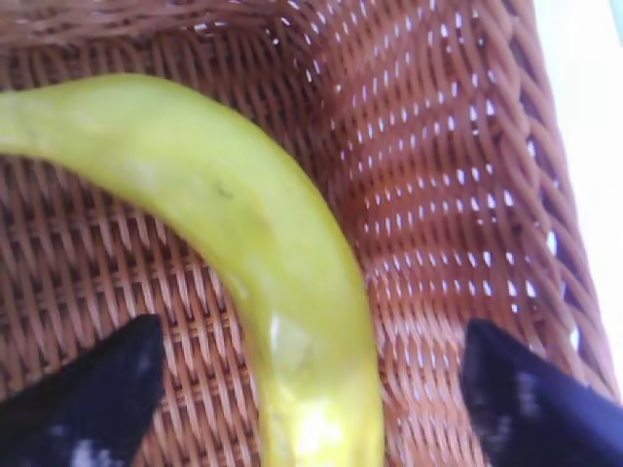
- Estimate the distance between the camera and the surface at (0, 135). [metres]
- 0.127 m
- Not the pixel distance, the real one: how far is the surface at (540, 412) from the surface at (496, 341) in metres?
- 0.020 m
- Looking at this photo, is the surface at (62, 387) or the surface at (496, 341) farther from where the picture was taken?
- The surface at (496, 341)
- What's the camera's distance to the surface at (540, 412) in metres?
- 0.087 m
